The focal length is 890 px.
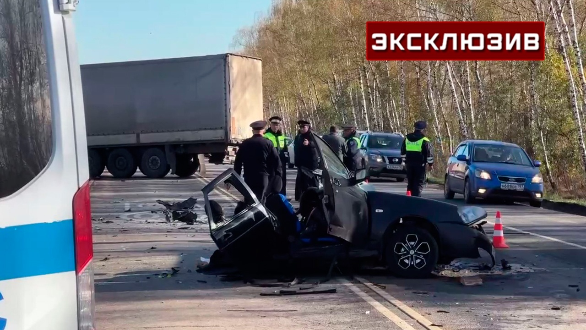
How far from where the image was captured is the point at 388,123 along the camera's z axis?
60.4 metres

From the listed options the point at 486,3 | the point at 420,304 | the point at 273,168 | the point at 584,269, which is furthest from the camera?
the point at 486,3

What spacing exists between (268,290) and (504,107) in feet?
82.1

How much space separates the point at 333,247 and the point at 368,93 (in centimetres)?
5115

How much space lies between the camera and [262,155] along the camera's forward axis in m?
12.2

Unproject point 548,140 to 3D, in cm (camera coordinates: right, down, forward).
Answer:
(804, -77, 2791)

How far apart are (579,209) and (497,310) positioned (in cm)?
1254

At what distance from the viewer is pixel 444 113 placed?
49.1 metres

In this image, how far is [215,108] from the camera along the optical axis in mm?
30547

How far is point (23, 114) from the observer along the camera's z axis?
124 inches

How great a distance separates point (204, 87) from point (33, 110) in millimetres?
27743

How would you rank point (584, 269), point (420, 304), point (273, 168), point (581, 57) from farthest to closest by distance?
1. point (581, 57)
2. point (273, 168)
3. point (584, 269)
4. point (420, 304)

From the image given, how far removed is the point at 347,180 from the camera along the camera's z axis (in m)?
9.44

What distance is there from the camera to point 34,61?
3.20 m

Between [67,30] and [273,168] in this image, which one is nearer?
[67,30]

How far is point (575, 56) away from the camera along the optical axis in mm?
23859

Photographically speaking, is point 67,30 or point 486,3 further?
point 486,3

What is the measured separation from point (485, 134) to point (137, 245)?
23526 millimetres

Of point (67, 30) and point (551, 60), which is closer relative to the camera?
point (67, 30)

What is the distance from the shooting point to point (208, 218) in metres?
9.17

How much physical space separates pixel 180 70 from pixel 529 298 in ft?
78.0

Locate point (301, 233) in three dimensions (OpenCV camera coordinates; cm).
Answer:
(9, 72, 938)

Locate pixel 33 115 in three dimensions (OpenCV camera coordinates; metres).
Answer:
(-0.93, -0.18, 3.17)
